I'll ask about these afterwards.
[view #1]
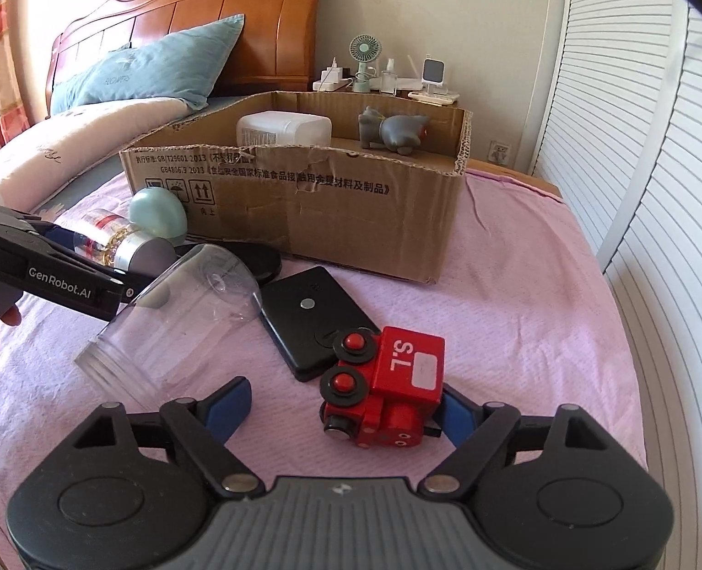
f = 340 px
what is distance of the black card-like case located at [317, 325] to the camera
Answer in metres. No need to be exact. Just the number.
0.18

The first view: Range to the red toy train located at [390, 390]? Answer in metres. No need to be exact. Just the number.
0.12

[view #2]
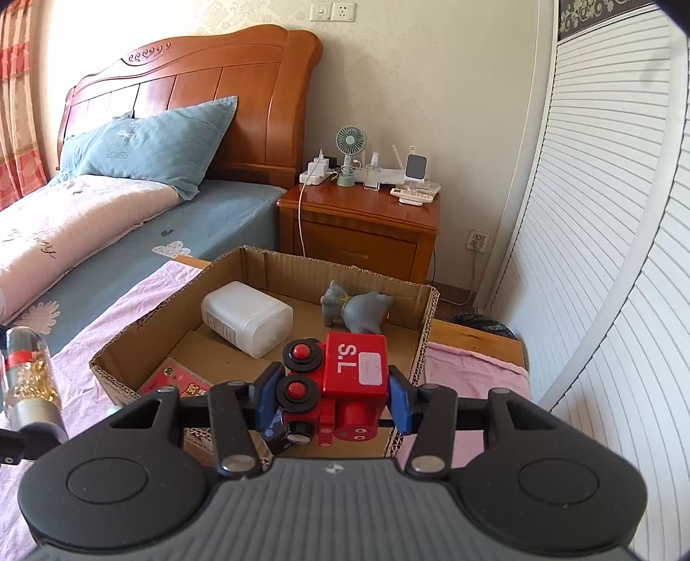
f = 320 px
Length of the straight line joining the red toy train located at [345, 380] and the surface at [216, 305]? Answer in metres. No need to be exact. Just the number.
0.24

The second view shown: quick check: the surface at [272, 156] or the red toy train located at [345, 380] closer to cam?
red toy train located at [345, 380]

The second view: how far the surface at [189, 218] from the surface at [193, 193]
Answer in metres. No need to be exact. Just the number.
0.14

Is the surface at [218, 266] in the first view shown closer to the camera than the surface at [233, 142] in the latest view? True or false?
True.

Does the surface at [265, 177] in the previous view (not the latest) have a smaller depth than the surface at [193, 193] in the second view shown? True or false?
True.

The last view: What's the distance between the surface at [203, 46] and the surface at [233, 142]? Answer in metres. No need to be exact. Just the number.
0.50

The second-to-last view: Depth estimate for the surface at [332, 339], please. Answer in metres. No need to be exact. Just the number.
0.17

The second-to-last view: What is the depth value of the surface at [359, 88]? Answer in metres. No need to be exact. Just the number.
1.00

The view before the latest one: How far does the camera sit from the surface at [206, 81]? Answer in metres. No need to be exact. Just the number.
0.87

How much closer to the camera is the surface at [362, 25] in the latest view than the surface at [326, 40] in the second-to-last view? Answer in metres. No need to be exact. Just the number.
0.17

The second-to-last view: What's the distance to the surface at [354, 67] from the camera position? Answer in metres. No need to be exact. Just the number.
1.07

